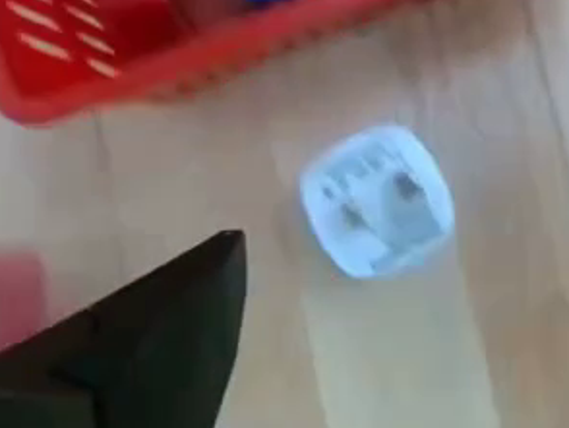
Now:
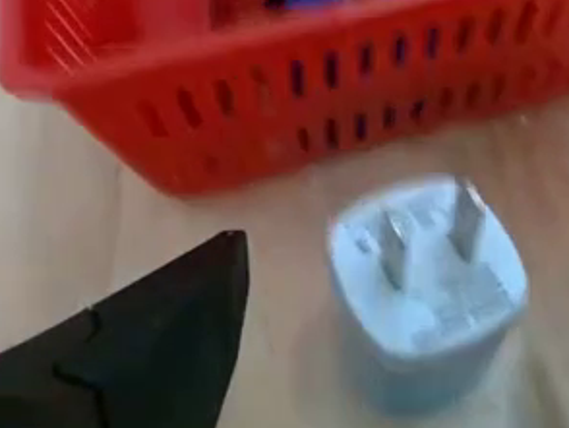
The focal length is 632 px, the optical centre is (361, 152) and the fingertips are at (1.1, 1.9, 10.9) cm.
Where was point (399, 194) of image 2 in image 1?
[356, 143]
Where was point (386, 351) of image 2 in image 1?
[349, 274]
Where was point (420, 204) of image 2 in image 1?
[373, 152]
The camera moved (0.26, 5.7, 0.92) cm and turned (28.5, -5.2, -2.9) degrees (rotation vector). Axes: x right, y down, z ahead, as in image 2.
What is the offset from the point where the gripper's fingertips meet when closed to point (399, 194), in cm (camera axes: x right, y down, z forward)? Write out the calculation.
Same point in image 1: (356, 143)
Lens distortion: small
With the camera's turn undone = (356, 143) rotated by (-28.5, 5.2, 2.9) degrees = (409, 486)
Disparity in y = 486 - 194 = 292 px
Pixels from centre = 486 - 152 = 334 px
Depth = (focal length × move down - pixels from centre × move ahead) / disparity = (632 × 5.7 - 334 × 0.92) / 292 = (3602.4 - 307.28) / 292 = 3295.12 / 292 = 11.3 cm
Right of the camera = (x - centre x) × depth / focal length = (399 - 361) × 11.3 / 632 = 0.7 cm
Down from the camera = (y - centre y) × depth / focal length = (194 - 152) × 11.3 / 632 = 0.8 cm
Offset = (right, down, depth) - fingertips = (0.7, 0.8, 11.3) - (1.1, 1.9, 10.9) = (-0.4, -1.1, 0.4) cm
Between the fingers? maybe
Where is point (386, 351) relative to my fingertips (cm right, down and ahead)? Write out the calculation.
Same point in image 1: (349, 274)
Lens distortion: small
With the camera's turn undone = (349, 274) rotated by (-28.5, 5.2, 2.9) degrees = (395, 673)
Disparity in y = 673 - 351 = 322 px
Pixels from centre = 673 - 152 = 521 px
Depth = (focal length × move down - pixels from centre × move ahead) / disparity = (632 × 5.7 - 521 × 0.92) / 322 = (3602.4 - 479.32) / 322 = 3123.08 / 322 = 9.7 cm
Right of the camera = (x - centre x) × depth / focal length = (386 - 361) × 9.7 / 632 = 0.4 cm
Down from the camera = (y - centre y) × depth / focal length = (351 - 152) × 9.7 / 632 = 3.1 cm
Offset = (right, down, depth) - fingertips = (0.4, 3.1, 9.7) - (1.1, 1.9, 10.9) = (-0.7, 1.2, -1.2) cm
Between the fingers? yes
